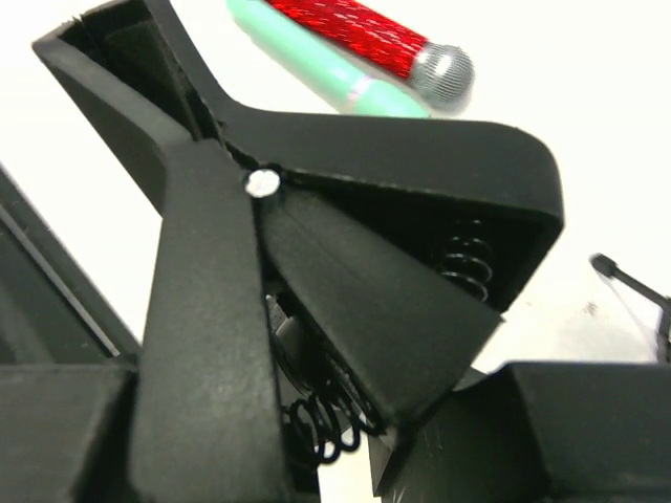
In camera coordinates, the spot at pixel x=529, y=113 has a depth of 14.7 inches.
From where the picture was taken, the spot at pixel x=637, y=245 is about 13.9 inches away.
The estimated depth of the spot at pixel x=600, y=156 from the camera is 14.3 inches.
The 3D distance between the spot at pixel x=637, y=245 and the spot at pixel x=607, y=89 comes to 5.7 inches.
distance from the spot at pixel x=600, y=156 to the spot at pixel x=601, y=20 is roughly 5.2 inches
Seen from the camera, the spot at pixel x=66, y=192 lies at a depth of 15.7 inches.
